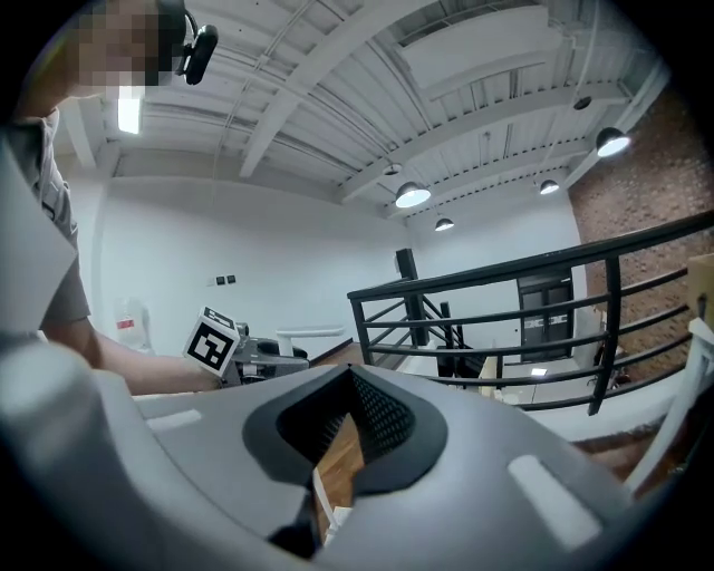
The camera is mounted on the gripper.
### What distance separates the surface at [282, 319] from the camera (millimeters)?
2058mm.

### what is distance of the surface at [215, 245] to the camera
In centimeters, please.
154.9cm.

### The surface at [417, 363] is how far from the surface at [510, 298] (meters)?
4.789m.

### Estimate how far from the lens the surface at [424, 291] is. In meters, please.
0.844m.

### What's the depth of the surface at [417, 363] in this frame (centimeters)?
156.1cm.

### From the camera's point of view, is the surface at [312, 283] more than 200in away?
No.

